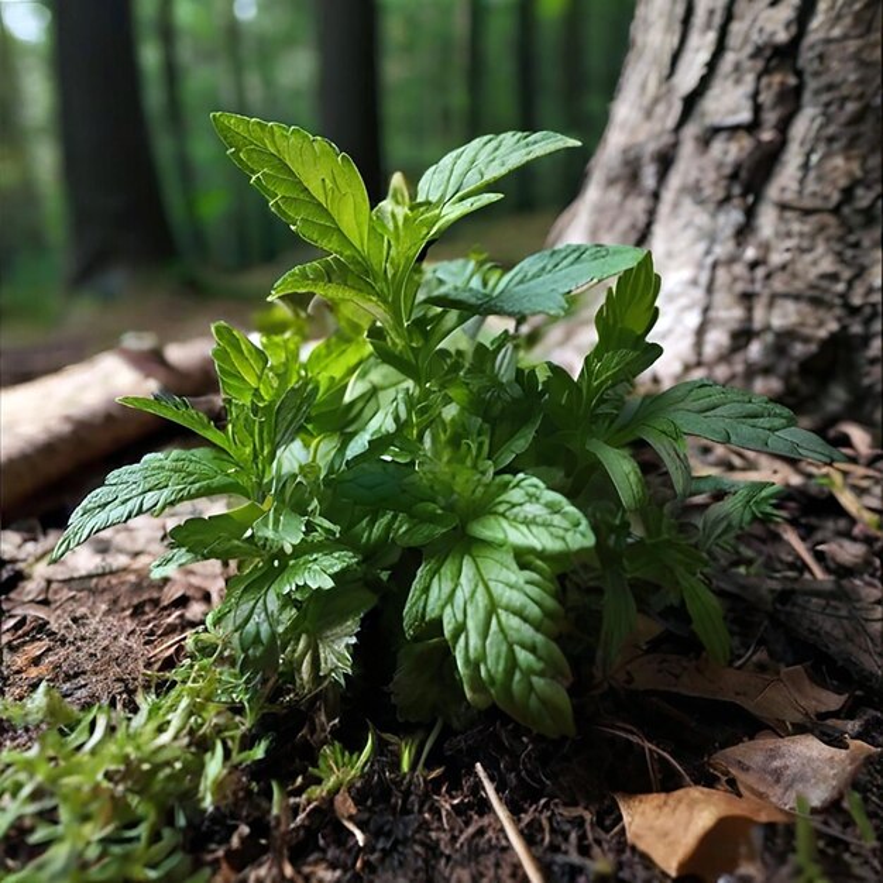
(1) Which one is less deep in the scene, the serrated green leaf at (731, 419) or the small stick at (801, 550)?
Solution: serrated green leaf
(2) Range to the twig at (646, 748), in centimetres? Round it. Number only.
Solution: 34
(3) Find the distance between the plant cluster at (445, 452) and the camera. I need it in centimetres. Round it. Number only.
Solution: 35
